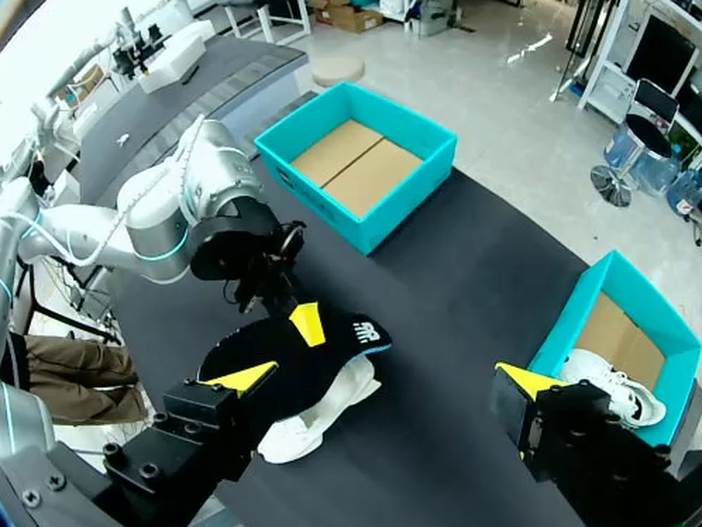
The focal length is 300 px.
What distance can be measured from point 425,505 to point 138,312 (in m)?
0.851

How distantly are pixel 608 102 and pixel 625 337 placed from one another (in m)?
2.546

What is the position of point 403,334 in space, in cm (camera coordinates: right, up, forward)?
(10.1, -13.9, 55.8)

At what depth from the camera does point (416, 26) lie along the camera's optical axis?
7.696 ft

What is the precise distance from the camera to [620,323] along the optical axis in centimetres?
46.2

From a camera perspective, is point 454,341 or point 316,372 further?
point 454,341

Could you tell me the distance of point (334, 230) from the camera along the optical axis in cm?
67.2

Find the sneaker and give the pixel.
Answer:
[317, 413]

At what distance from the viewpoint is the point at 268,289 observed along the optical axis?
30.6cm

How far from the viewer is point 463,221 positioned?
2.072ft

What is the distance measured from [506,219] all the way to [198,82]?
1.539 m

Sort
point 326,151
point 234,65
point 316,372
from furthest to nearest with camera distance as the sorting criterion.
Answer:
point 234,65 > point 326,151 > point 316,372

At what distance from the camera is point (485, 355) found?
513 millimetres

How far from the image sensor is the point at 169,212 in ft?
1.073

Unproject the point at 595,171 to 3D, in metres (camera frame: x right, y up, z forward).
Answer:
(1.691, 0.661, 1.479)

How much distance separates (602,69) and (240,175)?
3168mm

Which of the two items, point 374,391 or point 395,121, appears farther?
point 395,121

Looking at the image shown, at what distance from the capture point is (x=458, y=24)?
250.1 centimetres
